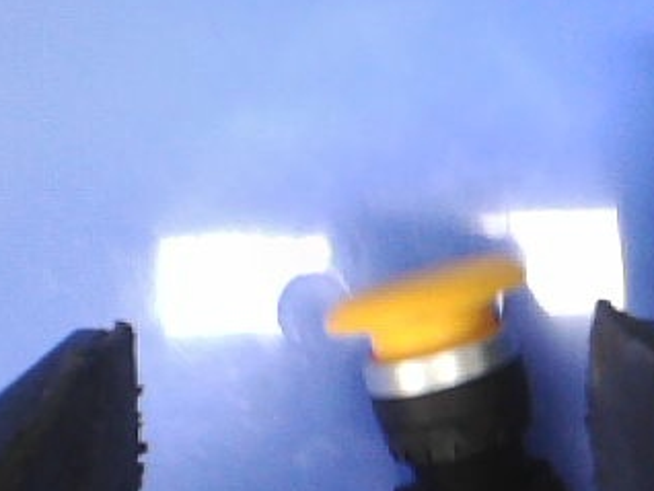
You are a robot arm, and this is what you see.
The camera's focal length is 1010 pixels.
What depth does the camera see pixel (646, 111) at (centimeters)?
20.9

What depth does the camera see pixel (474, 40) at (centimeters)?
21.5

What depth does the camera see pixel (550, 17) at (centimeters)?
21.2

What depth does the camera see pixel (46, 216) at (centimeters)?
22.5

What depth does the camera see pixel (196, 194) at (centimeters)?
22.2

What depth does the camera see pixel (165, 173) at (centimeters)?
22.2

